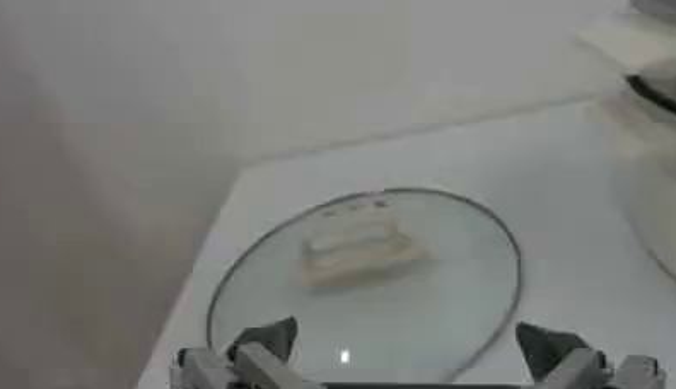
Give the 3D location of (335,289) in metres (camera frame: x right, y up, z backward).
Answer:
(-0.001, -0.085, -0.509)

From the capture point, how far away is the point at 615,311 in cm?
40.1

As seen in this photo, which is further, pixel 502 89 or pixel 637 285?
pixel 502 89

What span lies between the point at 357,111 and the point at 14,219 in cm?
57.5

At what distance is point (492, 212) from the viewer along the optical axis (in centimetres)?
54.0

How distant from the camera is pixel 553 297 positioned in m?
0.430

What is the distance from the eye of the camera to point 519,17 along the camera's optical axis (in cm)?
64.1

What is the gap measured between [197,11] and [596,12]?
472 millimetres

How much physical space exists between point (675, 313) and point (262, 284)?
0.352m

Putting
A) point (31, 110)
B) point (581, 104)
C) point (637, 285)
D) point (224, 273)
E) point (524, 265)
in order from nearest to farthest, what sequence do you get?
point (637, 285) < point (524, 265) < point (224, 273) < point (581, 104) < point (31, 110)

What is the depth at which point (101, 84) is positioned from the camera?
764mm

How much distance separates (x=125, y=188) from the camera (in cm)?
85.2

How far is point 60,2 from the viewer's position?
0.712 meters

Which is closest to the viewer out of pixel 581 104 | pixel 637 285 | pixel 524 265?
pixel 637 285

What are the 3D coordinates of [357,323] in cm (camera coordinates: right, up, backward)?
(1.7, -10.6, -46.7)

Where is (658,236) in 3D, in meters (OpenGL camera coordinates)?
(0.241, -0.031, -0.405)

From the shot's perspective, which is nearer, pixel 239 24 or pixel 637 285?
pixel 637 285

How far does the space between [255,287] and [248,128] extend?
0.951ft

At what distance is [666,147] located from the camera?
329 mm

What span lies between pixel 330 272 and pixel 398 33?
32.6cm

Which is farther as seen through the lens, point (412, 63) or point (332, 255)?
point (412, 63)

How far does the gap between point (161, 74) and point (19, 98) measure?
0.688 ft

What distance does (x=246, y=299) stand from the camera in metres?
0.532
